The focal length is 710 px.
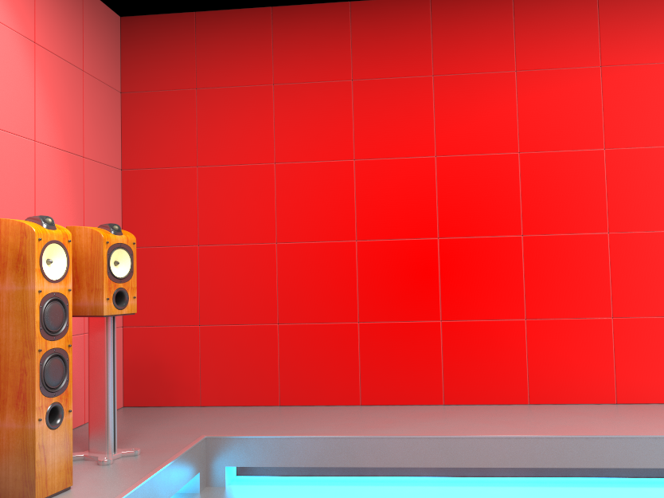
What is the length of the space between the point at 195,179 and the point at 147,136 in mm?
423

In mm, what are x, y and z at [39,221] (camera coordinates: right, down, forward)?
(-1104, -103, 2697)

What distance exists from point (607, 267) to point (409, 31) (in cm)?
186

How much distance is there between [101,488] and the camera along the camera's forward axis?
2.76 metres

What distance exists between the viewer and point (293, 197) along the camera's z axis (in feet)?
14.4

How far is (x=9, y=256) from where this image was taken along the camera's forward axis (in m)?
2.65

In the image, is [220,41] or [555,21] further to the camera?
[220,41]

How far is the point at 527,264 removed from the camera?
13.7 feet

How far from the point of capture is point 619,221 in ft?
13.5

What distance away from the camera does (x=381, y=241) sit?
170 inches

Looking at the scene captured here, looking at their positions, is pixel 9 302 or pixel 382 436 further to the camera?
pixel 382 436

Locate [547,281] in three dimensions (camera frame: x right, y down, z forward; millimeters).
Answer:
(1280, 194, 4166)

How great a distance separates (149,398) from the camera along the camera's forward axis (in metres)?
4.48

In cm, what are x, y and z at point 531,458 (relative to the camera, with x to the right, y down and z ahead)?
(96, 100, 338)

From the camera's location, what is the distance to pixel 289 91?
4.42 metres

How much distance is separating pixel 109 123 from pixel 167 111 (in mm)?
365

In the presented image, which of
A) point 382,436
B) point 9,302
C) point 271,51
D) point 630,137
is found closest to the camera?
point 9,302

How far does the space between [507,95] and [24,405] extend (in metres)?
3.10

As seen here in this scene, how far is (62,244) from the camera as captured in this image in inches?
108

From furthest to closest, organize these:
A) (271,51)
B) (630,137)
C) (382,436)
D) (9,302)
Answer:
(271,51) → (630,137) → (382,436) → (9,302)

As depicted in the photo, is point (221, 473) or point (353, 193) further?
point (353, 193)

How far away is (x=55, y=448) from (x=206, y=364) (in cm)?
177

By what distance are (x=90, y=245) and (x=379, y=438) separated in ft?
5.39
